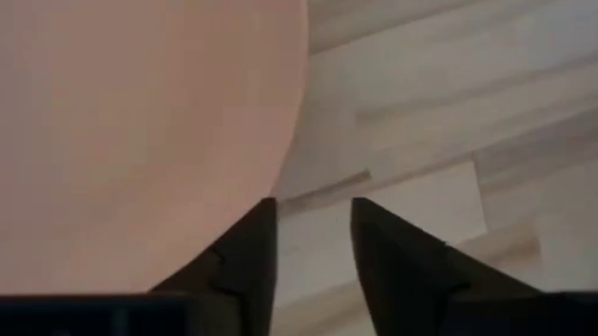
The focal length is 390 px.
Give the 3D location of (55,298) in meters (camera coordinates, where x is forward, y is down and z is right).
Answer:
(0.034, 0.012, -0.022)

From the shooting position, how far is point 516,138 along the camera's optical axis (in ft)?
0.628

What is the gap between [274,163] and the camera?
181 mm

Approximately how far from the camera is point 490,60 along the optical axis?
0.590ft

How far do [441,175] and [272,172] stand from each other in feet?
0.273

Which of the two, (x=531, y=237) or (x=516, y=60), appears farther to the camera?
(x=531, y=237)

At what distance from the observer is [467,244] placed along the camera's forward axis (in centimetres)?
20.4

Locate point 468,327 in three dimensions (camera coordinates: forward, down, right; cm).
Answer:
(5.6, 2.2, 2.4)

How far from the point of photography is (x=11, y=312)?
0.110ft

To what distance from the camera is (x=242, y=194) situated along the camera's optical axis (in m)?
0.184

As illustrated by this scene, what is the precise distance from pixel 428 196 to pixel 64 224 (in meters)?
0.176

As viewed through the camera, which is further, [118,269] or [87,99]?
[118,269]

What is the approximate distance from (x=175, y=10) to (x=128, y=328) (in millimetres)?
153

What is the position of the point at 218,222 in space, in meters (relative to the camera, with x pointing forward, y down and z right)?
(0.186, 0.026, -0.039)

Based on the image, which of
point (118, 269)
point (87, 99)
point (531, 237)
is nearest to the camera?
point (87, 99)

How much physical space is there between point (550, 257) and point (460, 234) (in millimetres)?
54

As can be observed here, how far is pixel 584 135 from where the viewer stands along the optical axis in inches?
7.69

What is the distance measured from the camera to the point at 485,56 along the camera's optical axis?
17.9 cm

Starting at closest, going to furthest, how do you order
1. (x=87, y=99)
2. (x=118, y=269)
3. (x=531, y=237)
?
(x=87, y=99), (x=118, y=269), (x=531, y=237)

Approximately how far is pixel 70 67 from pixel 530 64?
208 mm

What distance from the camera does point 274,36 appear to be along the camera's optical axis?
0.166m

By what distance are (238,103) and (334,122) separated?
1.76 inches

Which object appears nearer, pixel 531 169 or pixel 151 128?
pixel 151 128
